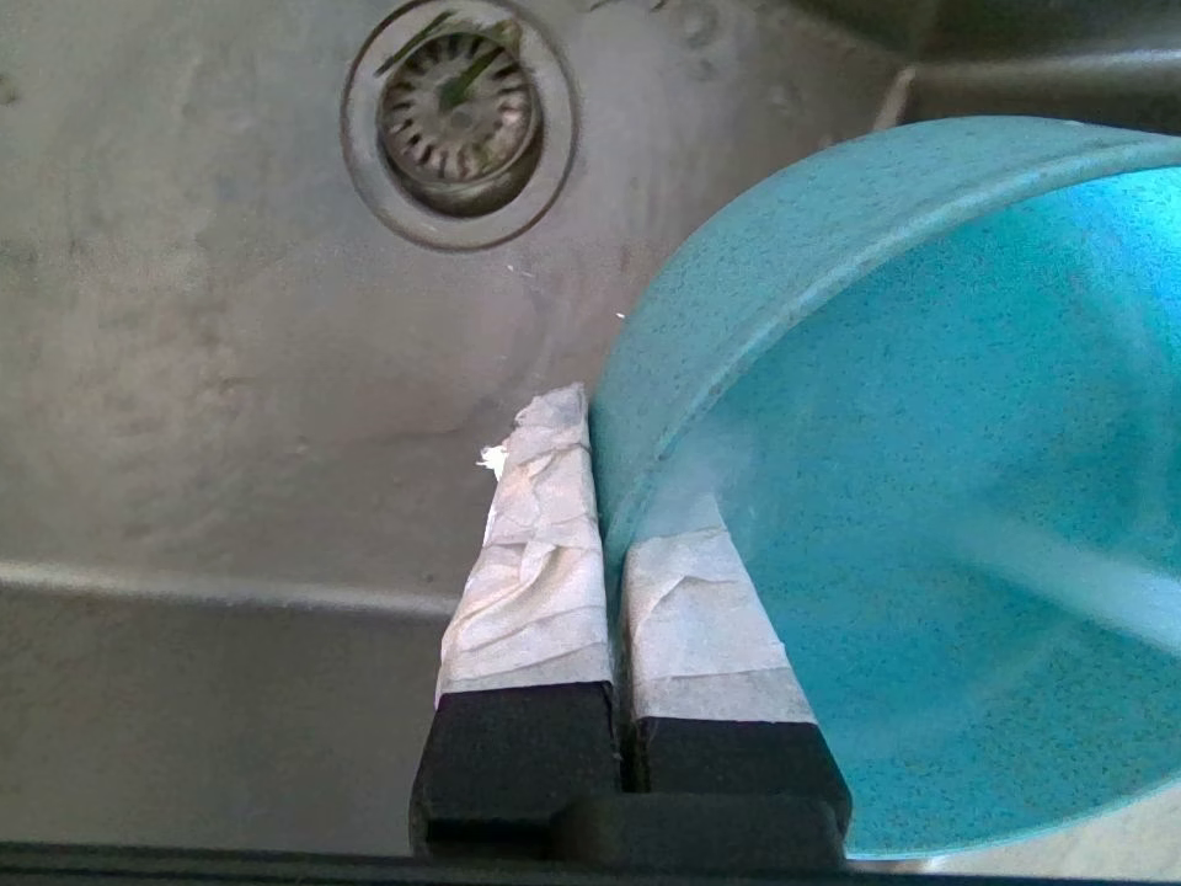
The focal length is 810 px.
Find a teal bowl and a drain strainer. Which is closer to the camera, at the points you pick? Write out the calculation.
Teal bowl: pixel (962, 334), depth ≈ 14.2 cm
Drain strainer: pixel (459, 94), depth ≈ 36.4 cm
Depths: 14.2 < 36.4
Answer: teal bowl
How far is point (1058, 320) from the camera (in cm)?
13.6
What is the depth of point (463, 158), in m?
0.375
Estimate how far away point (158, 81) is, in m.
0.324
